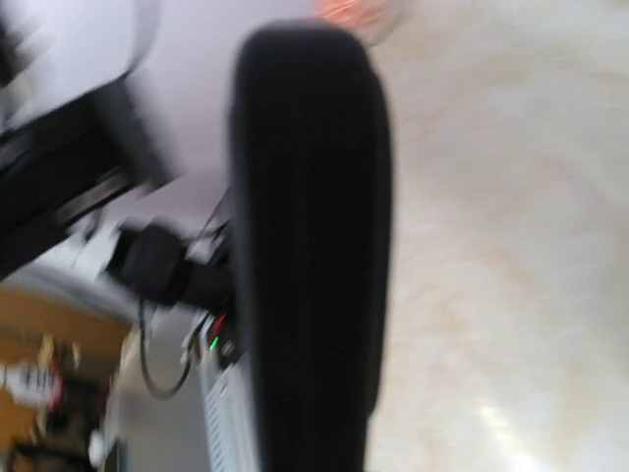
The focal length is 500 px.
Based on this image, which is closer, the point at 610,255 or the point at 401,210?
the point at 610,255

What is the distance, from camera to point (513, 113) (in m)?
0.334

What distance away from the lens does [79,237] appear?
53.0 cm

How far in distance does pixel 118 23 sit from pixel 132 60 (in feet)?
0.174

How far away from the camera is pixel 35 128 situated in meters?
0.244

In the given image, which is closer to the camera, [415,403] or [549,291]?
[549,291]

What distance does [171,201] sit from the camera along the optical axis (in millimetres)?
764

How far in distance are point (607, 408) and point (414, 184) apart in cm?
23.4

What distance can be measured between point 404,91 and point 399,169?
0.089 meters

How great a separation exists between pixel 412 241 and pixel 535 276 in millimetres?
117

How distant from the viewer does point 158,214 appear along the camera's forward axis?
2.531 feet

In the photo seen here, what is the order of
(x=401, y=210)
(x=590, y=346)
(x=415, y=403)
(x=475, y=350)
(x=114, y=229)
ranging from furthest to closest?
1. (x=114, y=229)
2. (x=401, y=210)
3. (x=415, y=403)
4. (x=475, y=350)
5. (x=590, y=346)

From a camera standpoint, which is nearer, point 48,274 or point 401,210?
point 401,210

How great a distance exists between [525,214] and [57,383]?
941 mm

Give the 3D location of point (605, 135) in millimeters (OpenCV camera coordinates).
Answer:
(173, -59, 264)

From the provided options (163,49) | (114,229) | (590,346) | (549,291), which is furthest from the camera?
(163,49)

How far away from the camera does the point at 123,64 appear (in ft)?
2.042

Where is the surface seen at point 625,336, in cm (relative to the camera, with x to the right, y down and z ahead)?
(15.2, 4.8, 21.5)

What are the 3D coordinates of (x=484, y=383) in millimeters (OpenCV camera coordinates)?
(101, 85, 275)

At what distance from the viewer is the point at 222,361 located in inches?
21.71

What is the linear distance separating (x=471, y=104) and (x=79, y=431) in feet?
12.259

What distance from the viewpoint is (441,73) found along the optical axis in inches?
16.69

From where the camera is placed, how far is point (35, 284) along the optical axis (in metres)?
0.759
